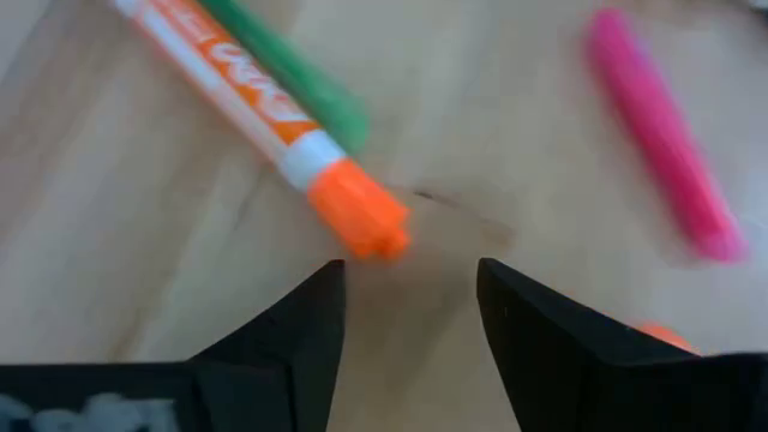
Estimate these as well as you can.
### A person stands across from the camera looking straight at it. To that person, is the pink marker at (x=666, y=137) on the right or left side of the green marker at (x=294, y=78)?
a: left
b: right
a

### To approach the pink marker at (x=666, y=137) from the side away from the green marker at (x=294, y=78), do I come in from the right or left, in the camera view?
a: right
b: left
a

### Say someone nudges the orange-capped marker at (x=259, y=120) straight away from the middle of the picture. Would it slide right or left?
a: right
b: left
b

